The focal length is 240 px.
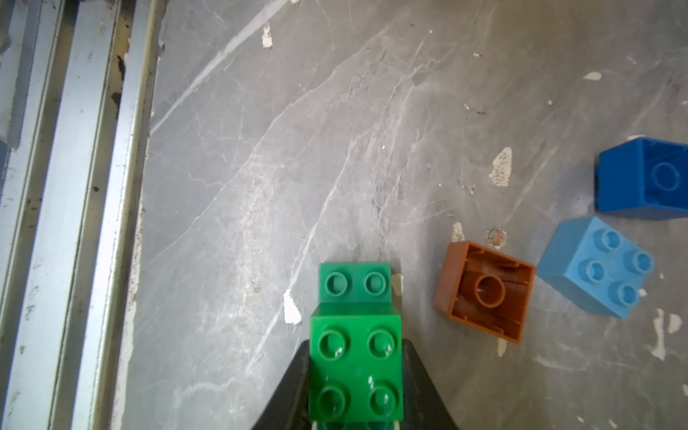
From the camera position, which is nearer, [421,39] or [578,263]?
[578,263]

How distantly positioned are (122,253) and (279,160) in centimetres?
8.3

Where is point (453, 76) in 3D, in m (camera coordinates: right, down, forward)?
(0.053, -0.068, 0.125)

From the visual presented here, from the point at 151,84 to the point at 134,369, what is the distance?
0.126m

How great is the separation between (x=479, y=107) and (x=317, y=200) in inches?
3.67

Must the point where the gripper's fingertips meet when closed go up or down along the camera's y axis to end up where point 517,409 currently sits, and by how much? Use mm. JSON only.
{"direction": "down", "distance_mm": 30}

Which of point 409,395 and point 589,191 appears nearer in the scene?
point 409,395

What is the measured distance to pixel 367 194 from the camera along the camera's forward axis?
0.384 feet

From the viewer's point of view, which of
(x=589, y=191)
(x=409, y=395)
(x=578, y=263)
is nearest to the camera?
(x=409, y=395)

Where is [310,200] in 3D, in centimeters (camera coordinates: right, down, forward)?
(-2.0, -0.7, 11.6)

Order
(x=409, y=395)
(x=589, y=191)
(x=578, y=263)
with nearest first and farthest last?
(x=409, y=395)
(x=578, y=263)
(x=589, y=191)

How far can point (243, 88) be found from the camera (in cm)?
12.2

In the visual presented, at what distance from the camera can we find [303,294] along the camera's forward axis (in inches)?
4.37

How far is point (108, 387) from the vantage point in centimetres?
10.5

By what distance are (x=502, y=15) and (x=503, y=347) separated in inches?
6.22

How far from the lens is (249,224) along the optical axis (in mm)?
114

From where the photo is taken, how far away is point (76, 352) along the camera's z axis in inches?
4.11

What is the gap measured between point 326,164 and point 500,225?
0.291 feet

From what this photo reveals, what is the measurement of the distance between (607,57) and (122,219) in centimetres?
25.8

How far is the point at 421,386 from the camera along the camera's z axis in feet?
0.229

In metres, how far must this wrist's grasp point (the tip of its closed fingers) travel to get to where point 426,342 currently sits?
0.037

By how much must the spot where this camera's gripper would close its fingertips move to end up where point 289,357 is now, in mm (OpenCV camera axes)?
(-28, 8, 12)

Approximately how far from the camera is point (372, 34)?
0.127 meters

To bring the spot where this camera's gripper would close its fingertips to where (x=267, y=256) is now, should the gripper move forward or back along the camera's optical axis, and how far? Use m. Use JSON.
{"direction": "forward", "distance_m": 0.017}

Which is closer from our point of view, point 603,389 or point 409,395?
point 409,395

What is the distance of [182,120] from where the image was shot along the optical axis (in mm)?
120

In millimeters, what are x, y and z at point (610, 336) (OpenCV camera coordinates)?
(121, 53, 113)
